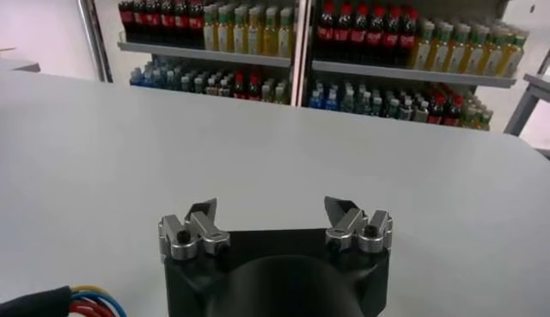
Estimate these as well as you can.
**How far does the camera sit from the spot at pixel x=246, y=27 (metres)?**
Looks like 1.321 m.

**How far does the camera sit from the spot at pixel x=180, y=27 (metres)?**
Looks like 1.354 m.

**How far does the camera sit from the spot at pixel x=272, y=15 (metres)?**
Looks like 1.293 m.

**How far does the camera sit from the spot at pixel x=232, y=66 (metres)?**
Looks like 1.612 m.

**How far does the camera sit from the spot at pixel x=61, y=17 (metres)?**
Looks like 2.071 m.

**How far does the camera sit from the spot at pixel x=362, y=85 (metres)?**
Looks like 1.481 m.

